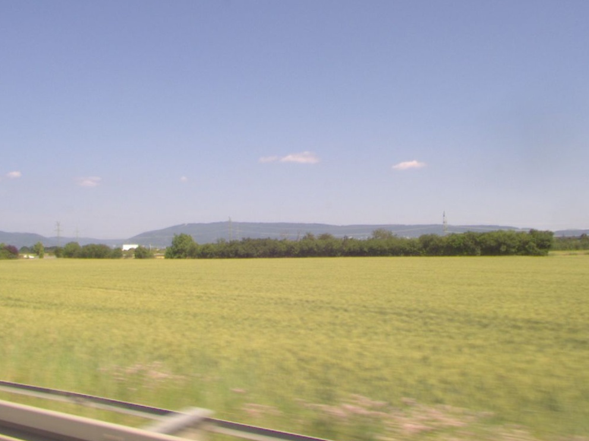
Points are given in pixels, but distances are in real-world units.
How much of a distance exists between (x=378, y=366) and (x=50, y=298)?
24.1 meters

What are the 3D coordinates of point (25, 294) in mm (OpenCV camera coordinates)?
(-14473, 3841, 30804)

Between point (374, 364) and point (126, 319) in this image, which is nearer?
point (374, 364)

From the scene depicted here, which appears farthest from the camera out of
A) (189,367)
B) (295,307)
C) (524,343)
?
(295,307)

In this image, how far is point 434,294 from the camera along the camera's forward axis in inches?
1187

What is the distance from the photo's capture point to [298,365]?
9903mm

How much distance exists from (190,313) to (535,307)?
13985 mm

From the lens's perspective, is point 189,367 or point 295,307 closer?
point 189,367

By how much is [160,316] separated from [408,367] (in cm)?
1301

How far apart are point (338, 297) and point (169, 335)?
1609 centimetres

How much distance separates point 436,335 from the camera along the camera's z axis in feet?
52.1

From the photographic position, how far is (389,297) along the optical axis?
28.7m

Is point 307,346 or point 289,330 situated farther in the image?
point 289,330

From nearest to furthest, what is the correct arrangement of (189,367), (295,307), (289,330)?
1. (189,367)
2. (289,330)
3. (295,307)

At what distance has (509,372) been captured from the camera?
9.30 m

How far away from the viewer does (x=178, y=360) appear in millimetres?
10265

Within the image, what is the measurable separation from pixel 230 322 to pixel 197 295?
13.0 m

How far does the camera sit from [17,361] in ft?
22.2

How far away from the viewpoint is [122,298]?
28660 mm

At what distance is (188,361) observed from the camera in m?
10.1

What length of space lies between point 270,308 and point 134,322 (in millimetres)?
6651

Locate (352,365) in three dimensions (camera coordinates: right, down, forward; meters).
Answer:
(0.97, 2.34, 9.69)

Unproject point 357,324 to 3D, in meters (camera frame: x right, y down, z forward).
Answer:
(2.01, 3.23, 18.63)
